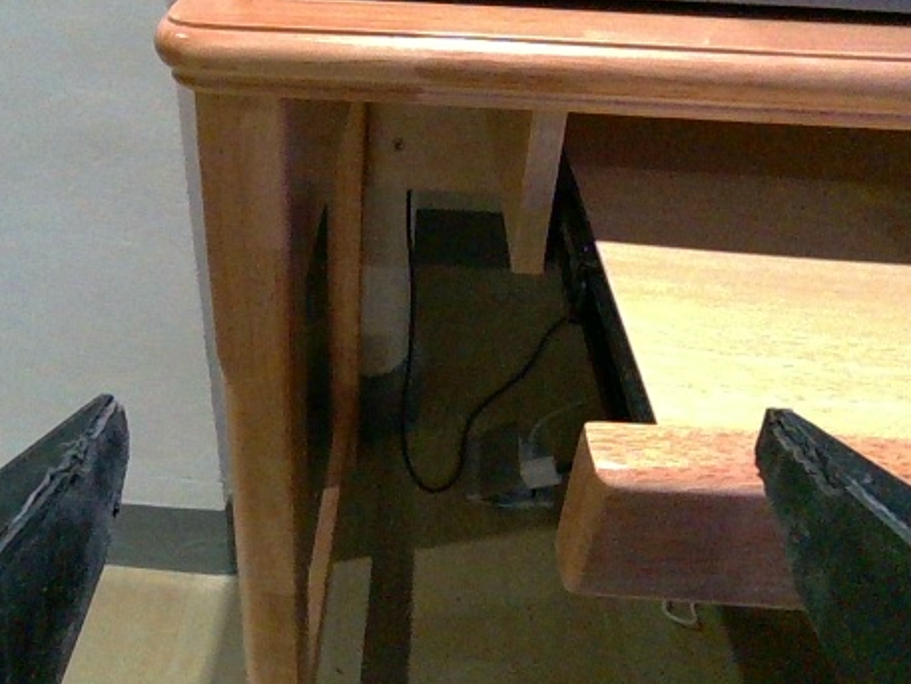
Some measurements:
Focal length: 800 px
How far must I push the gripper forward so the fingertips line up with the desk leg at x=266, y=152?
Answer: Approximately 22.3cm
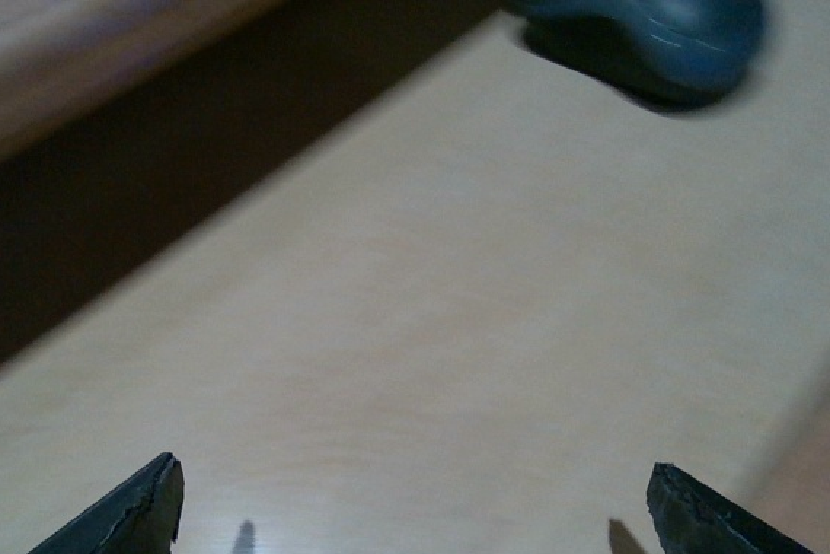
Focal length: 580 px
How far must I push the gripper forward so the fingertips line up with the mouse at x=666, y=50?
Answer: Approximately 15.5cm
